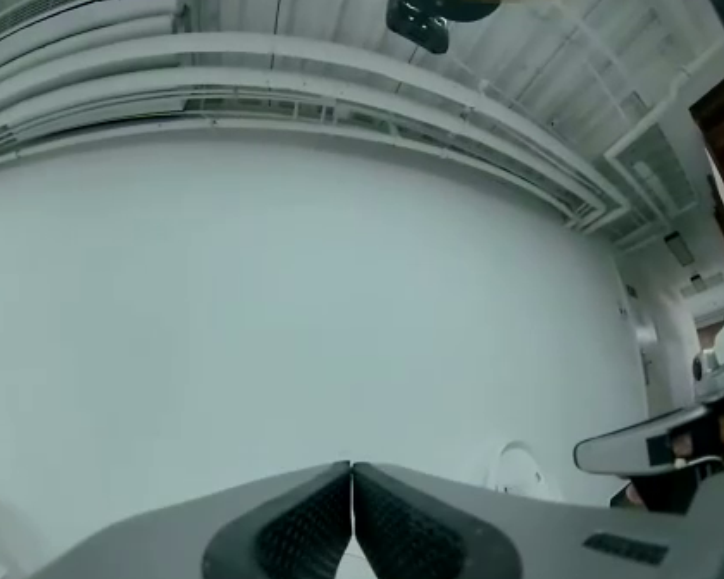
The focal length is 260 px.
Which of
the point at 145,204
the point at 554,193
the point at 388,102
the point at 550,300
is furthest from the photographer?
the point at 554,193

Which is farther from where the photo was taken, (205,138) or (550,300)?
(550,300)

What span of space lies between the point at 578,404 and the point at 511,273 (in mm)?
889

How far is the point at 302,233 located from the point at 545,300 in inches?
57.34

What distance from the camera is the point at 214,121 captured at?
1.11 meters

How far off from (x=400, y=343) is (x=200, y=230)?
3.114ft

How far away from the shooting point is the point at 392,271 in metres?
1.16

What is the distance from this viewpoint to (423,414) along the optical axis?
0.92m

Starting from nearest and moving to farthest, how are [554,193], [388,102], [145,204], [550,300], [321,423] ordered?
1. [321,423]
2. [145,204]
3. [388,102]
4. [550,300]
5. [554,193]

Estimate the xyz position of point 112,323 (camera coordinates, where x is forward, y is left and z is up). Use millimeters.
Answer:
(717, 907, -89)

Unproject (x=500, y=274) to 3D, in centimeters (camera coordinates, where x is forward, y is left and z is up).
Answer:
(138.6, -77.7, 9.8)

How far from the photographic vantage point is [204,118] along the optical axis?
3.688 feet

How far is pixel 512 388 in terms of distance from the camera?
109.4 centimetres

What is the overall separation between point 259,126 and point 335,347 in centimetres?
116.0

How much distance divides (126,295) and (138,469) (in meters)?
0.63

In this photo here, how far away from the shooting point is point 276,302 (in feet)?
3.09

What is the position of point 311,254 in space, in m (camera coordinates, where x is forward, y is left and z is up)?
(1.074, 0.210, 0.150)

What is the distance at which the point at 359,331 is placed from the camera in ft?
3.24

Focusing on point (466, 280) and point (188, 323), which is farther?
point (466, 280)

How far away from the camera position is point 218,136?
4.054 feet

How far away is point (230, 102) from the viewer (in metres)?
1.26

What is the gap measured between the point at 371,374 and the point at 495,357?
0.64 meters

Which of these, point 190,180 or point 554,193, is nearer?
point 190,180
